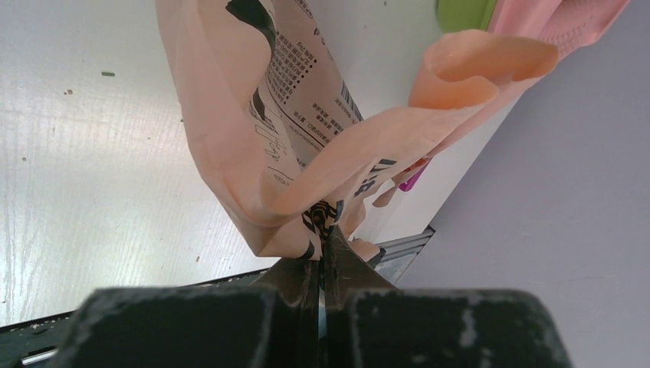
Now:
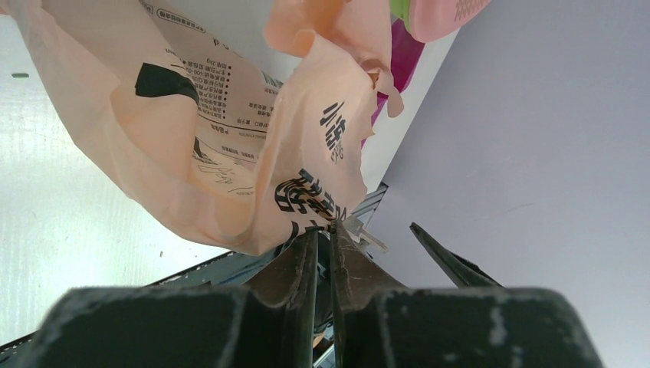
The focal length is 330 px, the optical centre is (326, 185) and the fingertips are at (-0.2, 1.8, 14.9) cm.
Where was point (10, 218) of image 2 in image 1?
[73, 200]
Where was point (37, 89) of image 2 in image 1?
[118, 87]
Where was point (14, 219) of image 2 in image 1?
[77, 202]
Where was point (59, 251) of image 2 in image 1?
[108, 238]
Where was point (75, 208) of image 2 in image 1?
[129, 200]
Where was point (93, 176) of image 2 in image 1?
[151, 174]
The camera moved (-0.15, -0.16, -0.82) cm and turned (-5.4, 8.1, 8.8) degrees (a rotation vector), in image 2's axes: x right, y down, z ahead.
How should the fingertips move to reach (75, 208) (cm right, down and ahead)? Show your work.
In image 1: (129, 200)
Lens distortion: small, but there's too little parallax to triangulate reliably
Estimated depth ~ 25.8 cm
Right of the camera ~ -19.9 cm
Down from the camera ~ 1.8 cm
From the fingertips = (right, down, depth) - fingertips = (-19.9, 1.8, 25.8) - (-0.2, 1.8, 14.9) = (-19.7, 0.0, 10.9) cm
If I closed now, would that point be between the fingertips? no
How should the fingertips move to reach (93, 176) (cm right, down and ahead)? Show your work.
In image 1: (151, 174)
Lens distortion: small, but there's too little parallax to triangulate reliably
Estimated depth ~ 25.5 cm
Right of the camera ~ -18.2 cm
Down from the camera ~ -0.7 cm
From the fingertips = (right, down, depth) - fingertips = (-18.2, -0.7, 25.5) - (-0.2, 1.8, 14.9) = (-18.0, -2.5, 10.6) cm
If I closed now, would that point be between the fingertips? no
